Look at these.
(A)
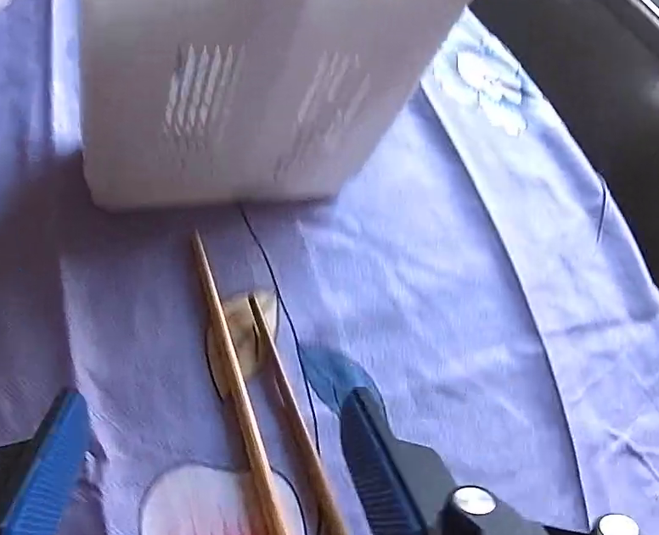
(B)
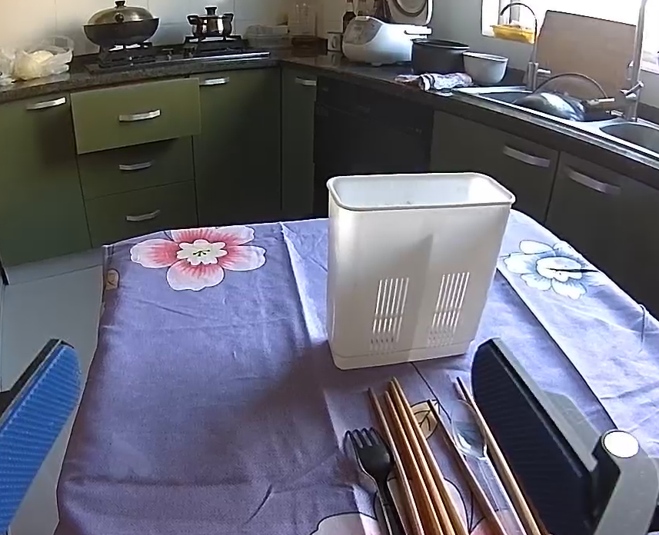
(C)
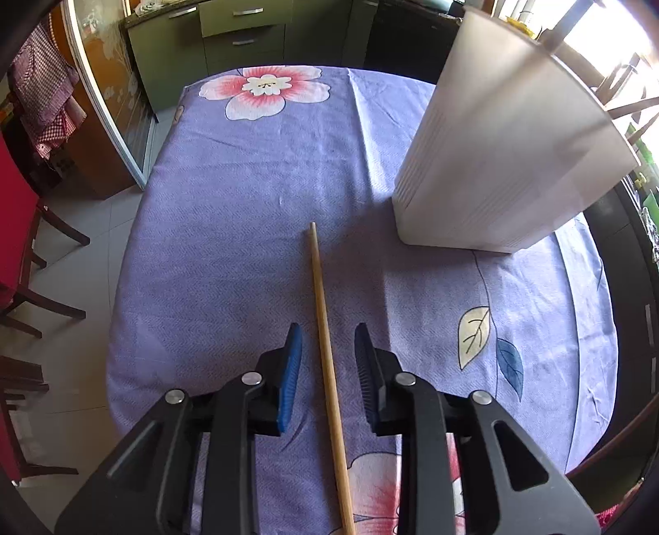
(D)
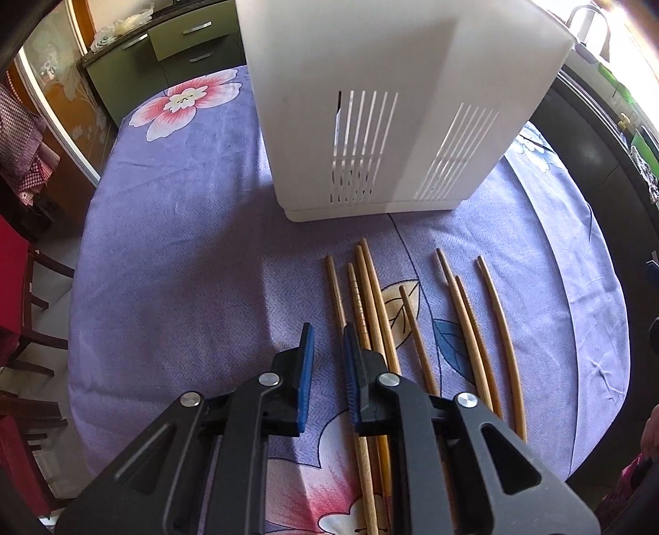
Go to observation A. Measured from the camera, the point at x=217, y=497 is 18 centimetres away.
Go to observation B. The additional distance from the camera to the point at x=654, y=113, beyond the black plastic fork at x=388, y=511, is 83 centimetres.
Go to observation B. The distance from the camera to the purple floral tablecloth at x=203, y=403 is 37 centimetres.
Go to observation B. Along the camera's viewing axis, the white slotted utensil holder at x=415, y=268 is 36 centimetres out.
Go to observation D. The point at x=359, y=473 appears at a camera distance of 11 centimetres.
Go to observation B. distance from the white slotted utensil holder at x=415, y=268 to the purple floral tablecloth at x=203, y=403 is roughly 20 centimetres
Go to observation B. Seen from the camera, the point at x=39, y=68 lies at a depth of 148 centimetres.
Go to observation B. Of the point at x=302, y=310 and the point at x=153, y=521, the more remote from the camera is the point at x=302, y=310.
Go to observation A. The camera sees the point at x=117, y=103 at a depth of 17 centimetres.
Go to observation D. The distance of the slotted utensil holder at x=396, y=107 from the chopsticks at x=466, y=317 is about 12 centimetres.
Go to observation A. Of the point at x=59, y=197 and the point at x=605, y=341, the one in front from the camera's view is the point at x=59, y=197.
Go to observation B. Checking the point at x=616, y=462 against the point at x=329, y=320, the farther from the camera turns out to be the point at x=329, y=320.
